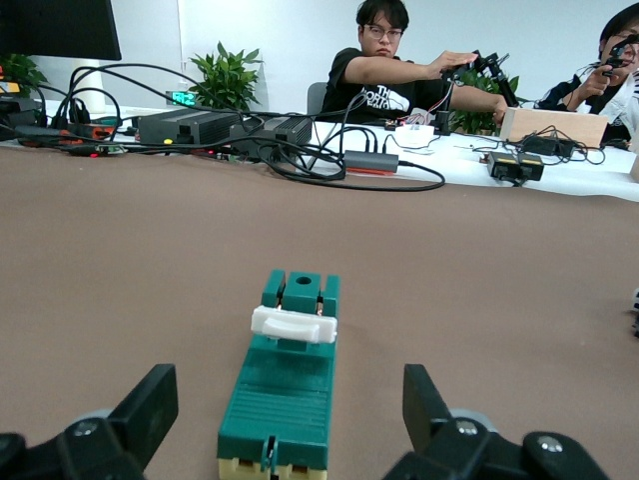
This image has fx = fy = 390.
Operator: Could you tell me how far apart the surface at (x=147, y=168) and the surface at (x=560, y=332) really are (cm)?
Robot: 56.7 centimeters
Operator: Give me the range from the camera to the surface at (x=147, y=168). [cm]
Robot: 58.8 centimeters
Operator: Guess how far the surface at (x=278, y=192) is from the lens. [cm]
Robot: 52.2 centimeters
Operator: depth from camera for the surface at (x=568, y=294)
[cm]
Robot: 32.2 centimeters
Operator: Find the depth of the surface at (x=560, y=332). [cm]
Robot: 27.2 centimeters
